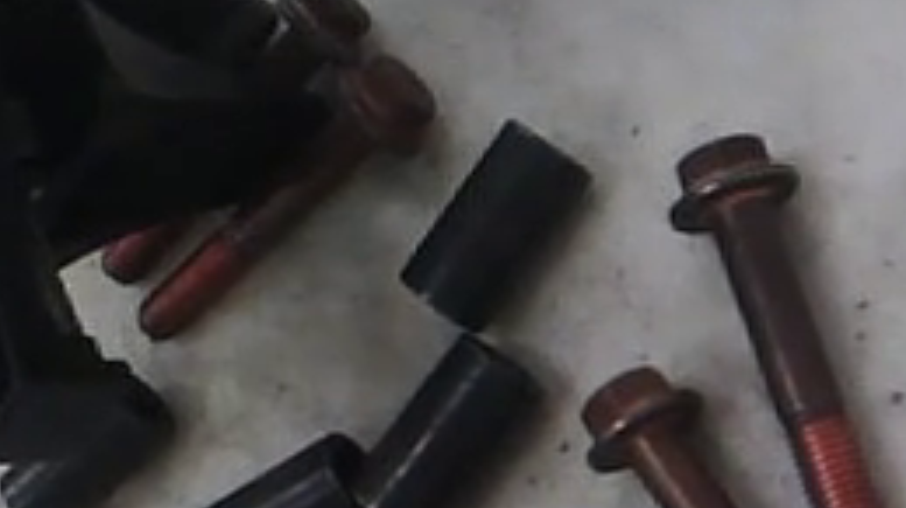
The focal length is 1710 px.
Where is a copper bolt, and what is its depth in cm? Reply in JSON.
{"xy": [736, 187], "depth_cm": 26.5}
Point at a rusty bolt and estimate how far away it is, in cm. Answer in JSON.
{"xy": [386, 106], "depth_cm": 30.7}
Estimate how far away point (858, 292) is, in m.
0.265
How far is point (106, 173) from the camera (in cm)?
29.5
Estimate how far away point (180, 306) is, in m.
0.337
